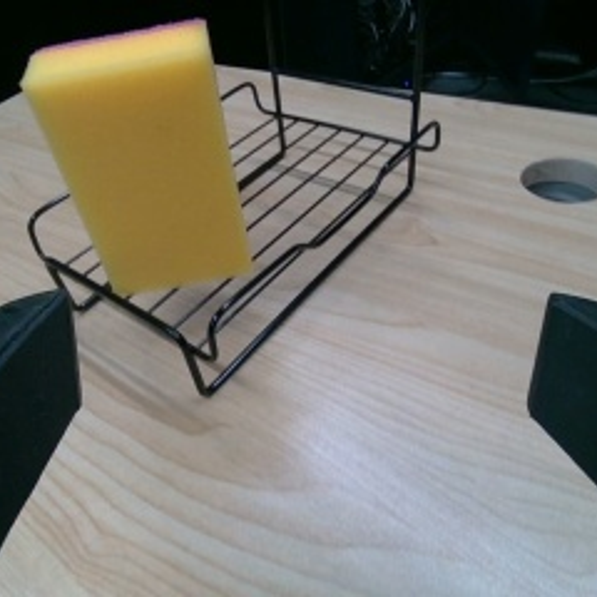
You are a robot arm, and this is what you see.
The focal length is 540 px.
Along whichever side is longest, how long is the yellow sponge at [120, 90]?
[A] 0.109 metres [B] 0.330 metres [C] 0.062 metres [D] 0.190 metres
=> A
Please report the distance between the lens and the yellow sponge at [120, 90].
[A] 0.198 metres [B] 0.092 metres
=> A
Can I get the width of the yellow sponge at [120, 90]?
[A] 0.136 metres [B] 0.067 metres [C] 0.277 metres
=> B
